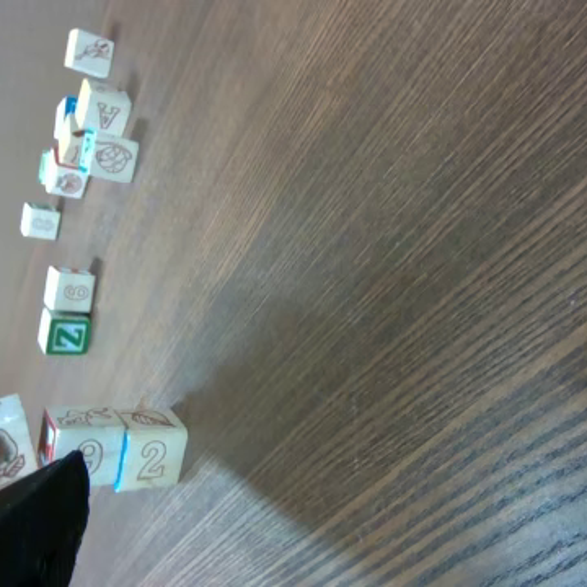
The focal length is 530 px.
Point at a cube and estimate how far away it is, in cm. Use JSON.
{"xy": [90, 49], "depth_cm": 43.8}
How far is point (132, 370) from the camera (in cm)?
33.3
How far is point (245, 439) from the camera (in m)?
0.22
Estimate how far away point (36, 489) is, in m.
0.08
